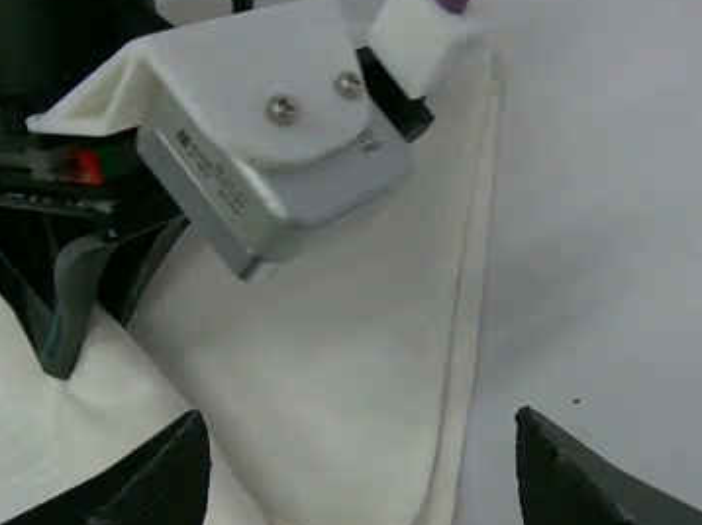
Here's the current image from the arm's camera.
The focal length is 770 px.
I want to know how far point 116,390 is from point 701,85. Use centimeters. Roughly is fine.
26
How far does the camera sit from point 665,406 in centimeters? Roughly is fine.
29
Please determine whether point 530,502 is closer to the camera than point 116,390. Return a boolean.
true
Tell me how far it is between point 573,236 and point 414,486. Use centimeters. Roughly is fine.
11
